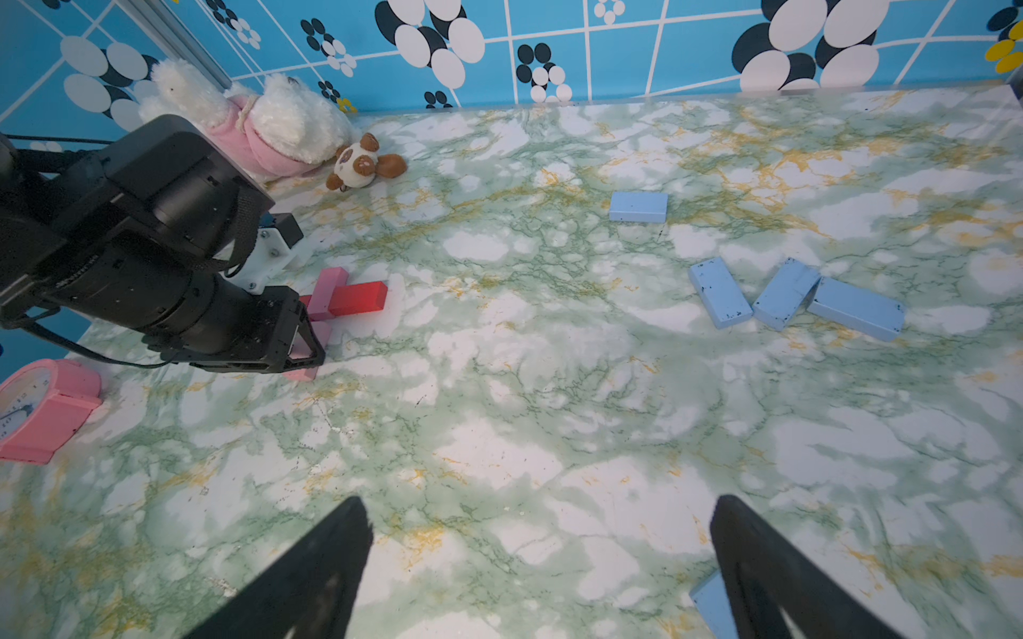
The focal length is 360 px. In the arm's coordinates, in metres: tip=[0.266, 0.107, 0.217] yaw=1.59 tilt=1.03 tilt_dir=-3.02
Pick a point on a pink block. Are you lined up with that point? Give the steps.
Pink block: at (332, 276)
Where the gripper would land if lowered straight down: (580, 538)
Error right in the picture ≈ -0.281 m
Error up in the picture ≈ 0.254 m
Picture right, in the arm's axes = (cos(yaw), sin(yaw)) = (cos(1.59), sin(1.59)) = (-0.019, 1.000)
Picture up, in the arm's axes = (-sin(yaw), cos(yaw)) = (-1.000, -0.019)
Move = error right × picture right + error up × picture up = -0.281 × (-0.019, 1.000) + 0.254 × (-1.000, -0.019) = (-0.249, -0.286) m
Target = tip + move = (0.266, 0.107) + (-0.249, -0.286) = (0.017, -0.179) m
Length of the move = √((-0.249)² + (-0.286)²) = 0.379 m
Lined up (within 0.02 m)? 0.379 ≥ 0.02, so no
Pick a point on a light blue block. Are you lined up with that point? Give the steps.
Light blue block: at (871, 313)
Where the gripper would land if lowered straight down: (580, 538)
Error right in the picture ≈ 0.247 m
Error up in the picture ≈ 0.146 m
Picture right, in the arm's axes = (cos(yaw), sin(yaw)) = (cos(1.59), sin(1.59)) = (-0.019, 1.000)
Picture up, in the arm's axes = (-sin(yaw), cos(yaw)) = (-1.000, -0.019)
Move = error right × picture right + error up × picture up = 0.247 × (-0.019, 1.000) + 0.146 × (-1.000, -0.019) = (-0.151, 0.244) m
Target = tip + move = (0.266, 0.107) + (-0.151, 0.244) = (0.115, 0.351) m
Length of the move = √((-0.151)² + 0.244²) = 0.287 m
Lined up (within 0.02 m)? 0.287 ≥ 0.02, so no
